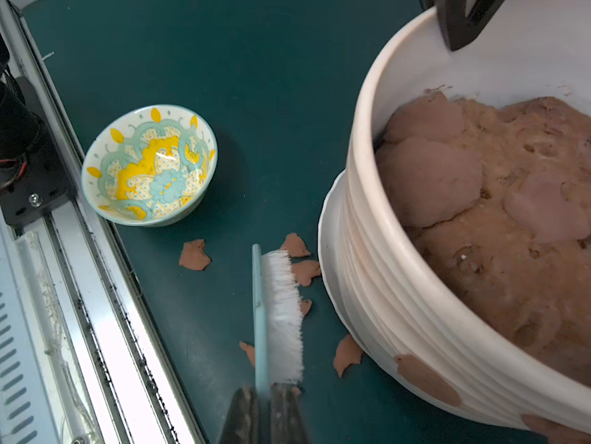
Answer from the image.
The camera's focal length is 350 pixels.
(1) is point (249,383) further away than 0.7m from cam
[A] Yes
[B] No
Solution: [B]
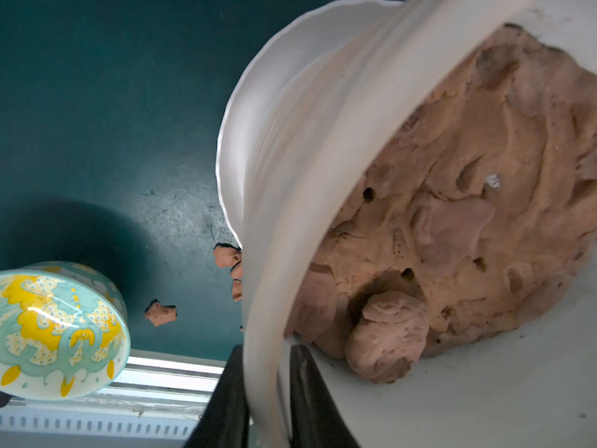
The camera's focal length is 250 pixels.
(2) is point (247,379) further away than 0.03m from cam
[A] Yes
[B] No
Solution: [A]
